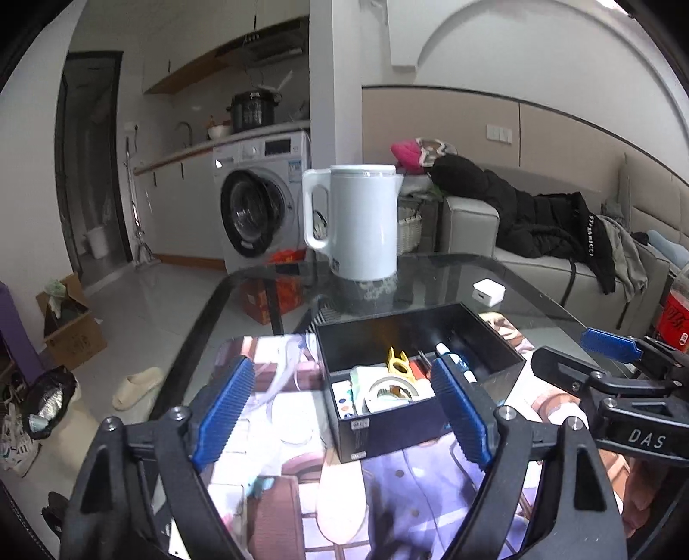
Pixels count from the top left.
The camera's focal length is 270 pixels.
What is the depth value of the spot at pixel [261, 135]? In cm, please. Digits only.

117.5

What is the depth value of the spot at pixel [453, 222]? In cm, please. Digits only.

86.1

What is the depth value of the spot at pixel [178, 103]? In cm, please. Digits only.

172.7

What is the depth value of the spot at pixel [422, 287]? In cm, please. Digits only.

49.5

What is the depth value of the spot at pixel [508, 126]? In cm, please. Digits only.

117.6

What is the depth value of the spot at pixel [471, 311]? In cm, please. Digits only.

27.1

